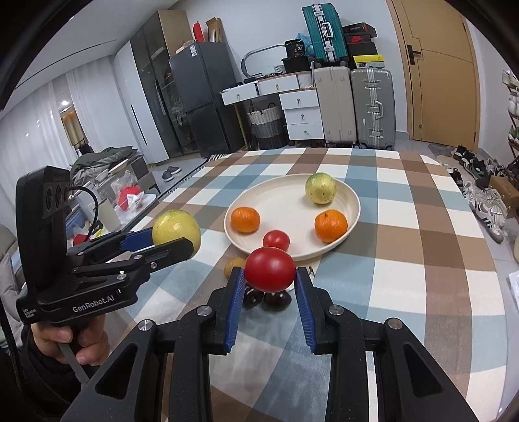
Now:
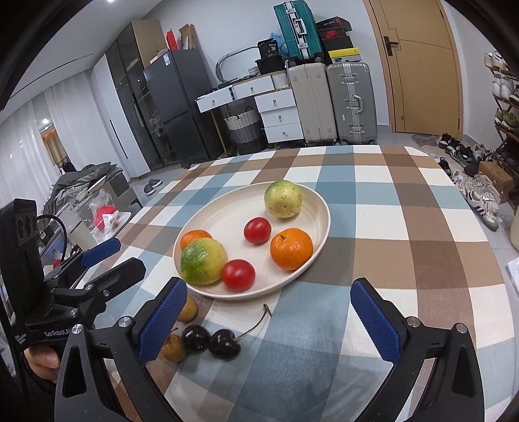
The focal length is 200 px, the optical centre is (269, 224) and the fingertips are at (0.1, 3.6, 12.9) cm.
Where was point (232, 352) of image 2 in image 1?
[283, 302]
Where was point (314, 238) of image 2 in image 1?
[347, 220]
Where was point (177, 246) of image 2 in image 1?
[228, 218]
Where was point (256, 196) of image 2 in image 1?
[295, 185]
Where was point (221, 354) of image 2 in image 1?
[272, 305]
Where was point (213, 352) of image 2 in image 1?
[266, 303]
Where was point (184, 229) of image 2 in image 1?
[232, 206]
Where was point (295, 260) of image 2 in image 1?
[335, 232]
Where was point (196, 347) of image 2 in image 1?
[251, 301]
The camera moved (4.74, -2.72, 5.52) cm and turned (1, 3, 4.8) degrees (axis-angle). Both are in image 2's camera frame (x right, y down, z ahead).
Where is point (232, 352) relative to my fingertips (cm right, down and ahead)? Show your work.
In image 1: (283, 302)
Lens distortion: too large to triangulate
Depth by eye ≈ 14.9 cm
Right of the camera ≈ -3.3 cm
Down from the camera ≈ 11.4 cm
Offset = (right, down, depth) - fingertips = (-3.3, 11.4, 14.9) - (0.1, 3.6, 12.9) = (-3.4, 7.8, 2.0) cm
Between the fingers? no
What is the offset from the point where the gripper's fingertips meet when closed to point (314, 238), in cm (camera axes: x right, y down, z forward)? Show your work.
In image 1: (347, 220)
Lens distortion: too large to triangulate
Depth by eye ≈ 24.6 cm
Right of the camera ≈ 5.7 cm
Down from the camera ≈ 1.8 cm
Offset = (right, down, depth) - fingertips = (5.7, 1.8, 24.6) - (0.1, 3.6, 12.9) = (5.6, -1.8, 11.7) cm
Between the fingers? no
